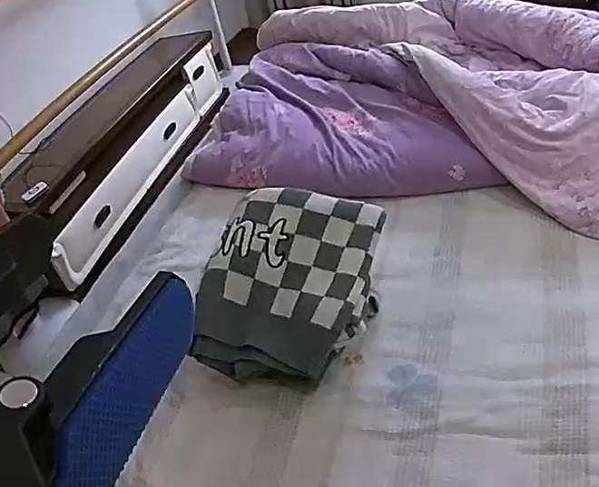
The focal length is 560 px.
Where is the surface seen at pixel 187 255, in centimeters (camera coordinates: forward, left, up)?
(121.7, 24.5, -3.3)

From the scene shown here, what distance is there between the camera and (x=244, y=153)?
1351 millimetres

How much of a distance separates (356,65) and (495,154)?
0.533 meters

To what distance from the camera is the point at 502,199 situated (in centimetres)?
111.5

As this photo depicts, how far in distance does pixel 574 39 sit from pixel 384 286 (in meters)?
0.809

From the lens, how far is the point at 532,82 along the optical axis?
114.3 cm

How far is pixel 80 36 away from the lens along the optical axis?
2.345 m

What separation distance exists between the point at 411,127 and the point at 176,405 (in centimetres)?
79.0

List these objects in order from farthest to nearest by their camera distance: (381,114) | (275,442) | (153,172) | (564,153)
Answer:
(153,172), (381,114), (564,153), (275,442)

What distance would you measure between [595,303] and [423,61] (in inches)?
28.62

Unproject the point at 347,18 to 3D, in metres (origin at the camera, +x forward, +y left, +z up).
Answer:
(1.596, -0.133, 0.675)

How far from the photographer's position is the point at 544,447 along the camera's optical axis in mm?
691

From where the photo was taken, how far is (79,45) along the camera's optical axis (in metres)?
2.351

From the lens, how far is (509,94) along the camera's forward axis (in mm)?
1118

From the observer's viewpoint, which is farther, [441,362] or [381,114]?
[381,114]

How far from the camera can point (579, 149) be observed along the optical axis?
3.316 ft

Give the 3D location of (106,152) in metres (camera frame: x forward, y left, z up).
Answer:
(2.097, 0.765, 0.321)

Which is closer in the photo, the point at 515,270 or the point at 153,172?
the point at 515,270

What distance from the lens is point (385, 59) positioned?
4.599 feet

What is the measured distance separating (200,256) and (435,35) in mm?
934

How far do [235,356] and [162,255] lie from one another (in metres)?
0.439

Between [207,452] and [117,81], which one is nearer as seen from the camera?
[207,452]

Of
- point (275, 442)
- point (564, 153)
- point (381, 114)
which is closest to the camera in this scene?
point (275, 442)
